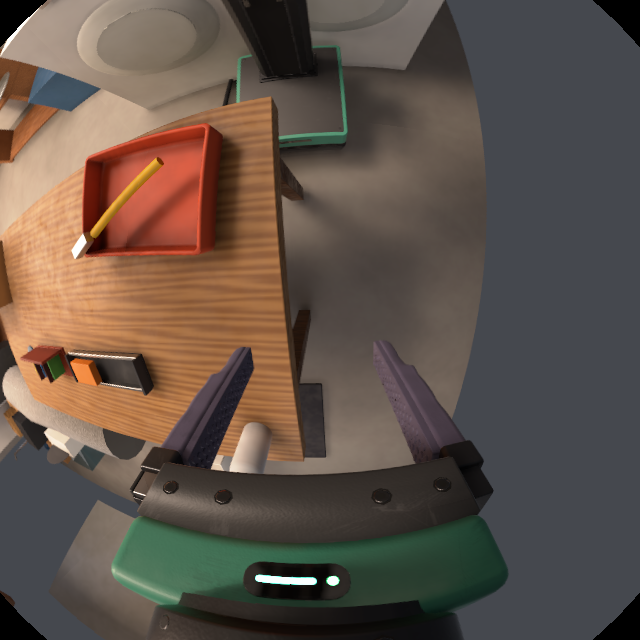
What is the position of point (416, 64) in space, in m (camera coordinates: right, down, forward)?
(0.468, -1.238, 0.711)

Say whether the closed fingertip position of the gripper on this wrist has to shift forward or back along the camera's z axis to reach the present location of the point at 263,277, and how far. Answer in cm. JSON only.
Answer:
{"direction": "forward", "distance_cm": 18.9}

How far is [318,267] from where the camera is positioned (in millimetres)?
1122

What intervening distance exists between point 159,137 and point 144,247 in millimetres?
175

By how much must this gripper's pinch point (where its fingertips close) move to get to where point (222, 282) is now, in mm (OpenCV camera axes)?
(-142, -80, 193)

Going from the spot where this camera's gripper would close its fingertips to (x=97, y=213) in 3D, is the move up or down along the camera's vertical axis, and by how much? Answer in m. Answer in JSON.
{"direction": "up", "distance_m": 0.214}

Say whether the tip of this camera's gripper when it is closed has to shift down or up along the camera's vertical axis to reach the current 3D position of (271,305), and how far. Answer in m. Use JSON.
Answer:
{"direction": "up", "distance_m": 0.045}

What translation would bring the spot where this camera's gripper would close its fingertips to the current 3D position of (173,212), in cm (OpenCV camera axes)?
(-21.5, -18.5, 14.7)

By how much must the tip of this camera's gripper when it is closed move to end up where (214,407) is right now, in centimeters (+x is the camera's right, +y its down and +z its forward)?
(-4.1, 1.4, -6.7)

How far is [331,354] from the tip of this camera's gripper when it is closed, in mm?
1128

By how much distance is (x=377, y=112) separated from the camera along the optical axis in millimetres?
842

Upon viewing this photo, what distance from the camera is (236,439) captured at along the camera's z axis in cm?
48.4

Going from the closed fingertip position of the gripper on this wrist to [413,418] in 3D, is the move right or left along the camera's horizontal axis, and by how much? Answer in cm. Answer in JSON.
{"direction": "right", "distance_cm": 4.1}

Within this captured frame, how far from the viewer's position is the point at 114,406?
1.593 feet

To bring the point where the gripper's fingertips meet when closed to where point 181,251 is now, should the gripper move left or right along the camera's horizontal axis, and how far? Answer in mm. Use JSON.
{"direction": "left", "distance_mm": 179}

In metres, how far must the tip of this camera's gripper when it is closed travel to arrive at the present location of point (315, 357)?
1.138

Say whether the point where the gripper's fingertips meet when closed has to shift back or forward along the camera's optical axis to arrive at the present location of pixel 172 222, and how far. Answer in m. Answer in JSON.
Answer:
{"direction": "forward", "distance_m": 0.152}

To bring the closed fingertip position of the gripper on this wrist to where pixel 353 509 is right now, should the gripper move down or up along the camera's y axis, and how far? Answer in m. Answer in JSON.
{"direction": "down", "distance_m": 0.017}

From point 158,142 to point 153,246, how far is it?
0.166 metres

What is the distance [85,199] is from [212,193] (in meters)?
0.255
